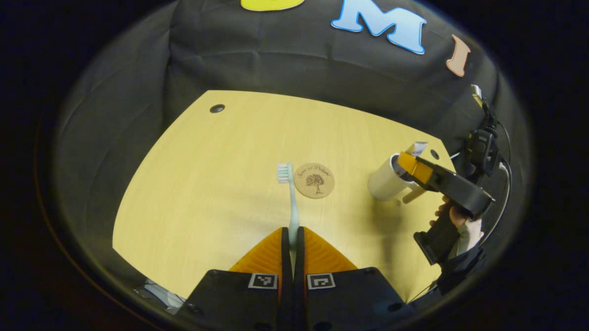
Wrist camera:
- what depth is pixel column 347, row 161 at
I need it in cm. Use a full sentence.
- From the lens, pixel column 347, row 161 is about 49.7 cm away.
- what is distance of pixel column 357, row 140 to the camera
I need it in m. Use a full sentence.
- The range from the camera to pixel column 357, row 140 is 0.556 m.
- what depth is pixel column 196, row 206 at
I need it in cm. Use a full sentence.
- In this image, the depth of pixel column 196, row 206 is roughly 36.5 cm.
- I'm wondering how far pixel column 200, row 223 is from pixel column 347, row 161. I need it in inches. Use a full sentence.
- distance from pixel column 347, row 161 to pixel column 200, row 223 is roughly 19.1 in
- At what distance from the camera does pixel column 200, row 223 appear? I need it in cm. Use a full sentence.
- The distance from the camera to pixel column 200, row 223 is 33.7 cm.
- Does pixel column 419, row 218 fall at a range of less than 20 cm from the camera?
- No.
